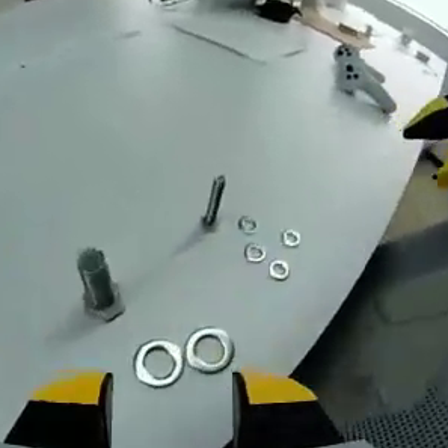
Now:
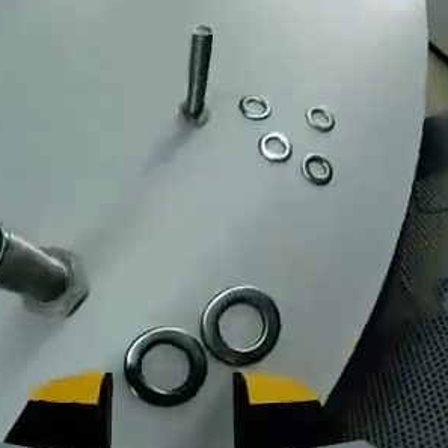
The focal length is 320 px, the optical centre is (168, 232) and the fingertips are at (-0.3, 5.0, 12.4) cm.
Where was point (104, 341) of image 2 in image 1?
[125, 342]
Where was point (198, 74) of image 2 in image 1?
[214, 201]
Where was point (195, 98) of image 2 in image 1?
[210, 214]
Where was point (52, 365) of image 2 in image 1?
[83, 353]
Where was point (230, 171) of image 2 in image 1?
[222, 264]
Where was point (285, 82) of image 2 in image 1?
[276, 208]
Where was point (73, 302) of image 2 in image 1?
[113, 314]
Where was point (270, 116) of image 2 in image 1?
[256, 233]
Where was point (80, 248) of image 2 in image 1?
[123, 285]
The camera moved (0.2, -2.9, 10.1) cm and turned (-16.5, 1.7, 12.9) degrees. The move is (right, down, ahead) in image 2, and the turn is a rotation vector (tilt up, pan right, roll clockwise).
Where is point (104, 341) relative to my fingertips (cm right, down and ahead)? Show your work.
Same point in image 1: (125, 342)
Lens distortion: small
Corrected for the turn = (125, 342) rotated by (16.5, -1.7, -12.9) degrees = (132, 254)
Shift in y = 254 − 341 = -87 px
Pixels from centre = 254 − 232 = 22 px
Depth = (focal length × move down − pixels from centre × move ahead) / shift = (320 × (-2.9) − 22 × 10.1) / (-87) = (-928 − 222.2) / (-87) = -1150.2 / (-87) = 13.2 cm
Right of the camera ≈ -2.8 cm
Down from the camera ≈ 4.8 cm
From the fingertips = (right, down, depth) − fingertips = (-2.8, 4.8, 13.2) − (-0.3, 5.0, 12.4) = (-2.5, -0.2, 0.8) cm
Between the fingers? maybe
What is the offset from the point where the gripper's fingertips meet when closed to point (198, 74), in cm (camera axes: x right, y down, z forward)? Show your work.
Same point in image 1: (214, 201)
Lens distortion: too large to triangulate
Depth ≈ 13.7 cm
Right of the camera ≈ 1.4 cm
Down from the camera ≈ -7.4 cm
From the fingertips = (right, down, depth) − fingertips = (1.4, -7.4, 13.7) − (-0.3, 5.0, 12.4) = (1.7, -12.4, 1.3) cm
Between the fingers? no
